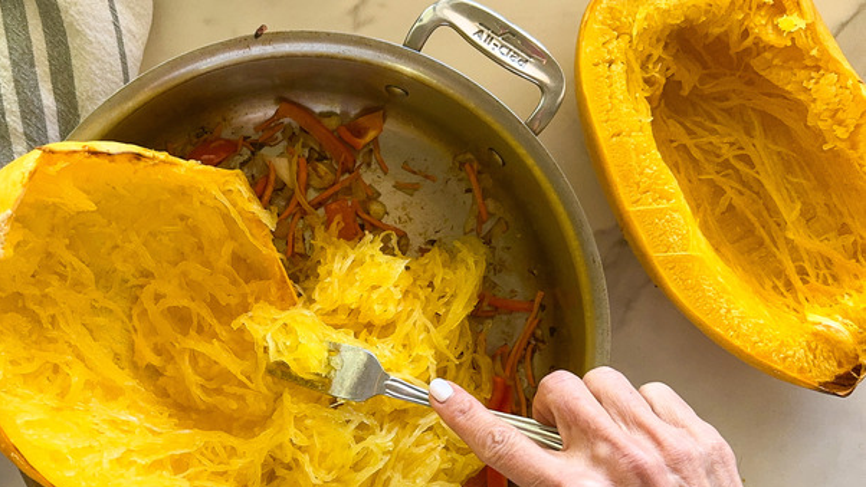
- How do the fork handle at (512, 420) and the shredded carrot strip at (524, 335) compare, which is closer to the camera? Tell me briefly.
- the fork handle
- So how far away from us is the metal fork at (376, 381) in this picture? Round it. Answer in a sentence.
- It's 0.50 m away.
